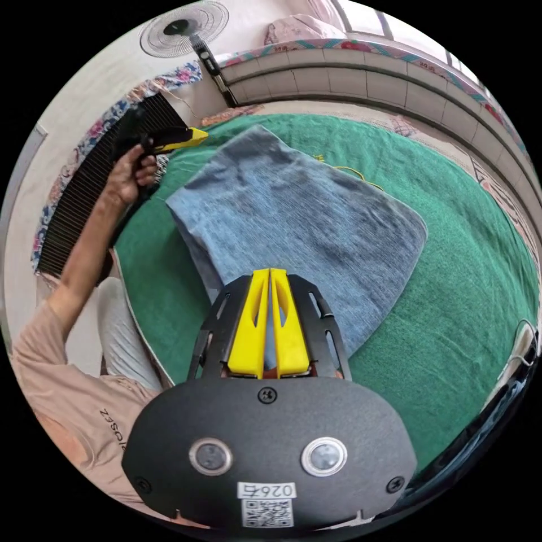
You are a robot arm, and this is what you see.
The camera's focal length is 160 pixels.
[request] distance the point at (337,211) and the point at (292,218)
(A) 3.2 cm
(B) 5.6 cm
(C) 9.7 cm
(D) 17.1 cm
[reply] (C) 9.7 cm
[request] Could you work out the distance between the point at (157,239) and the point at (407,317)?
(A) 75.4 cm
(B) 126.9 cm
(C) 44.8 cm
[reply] (A) 75.4 cm
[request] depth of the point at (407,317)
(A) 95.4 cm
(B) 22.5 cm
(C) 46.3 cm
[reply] (B) 22.5 cm
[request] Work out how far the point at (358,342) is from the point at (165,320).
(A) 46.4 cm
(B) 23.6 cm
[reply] (A) 46.4 cm
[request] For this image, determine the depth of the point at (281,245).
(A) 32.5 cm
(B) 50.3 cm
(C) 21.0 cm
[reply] (A) 32.5 cm
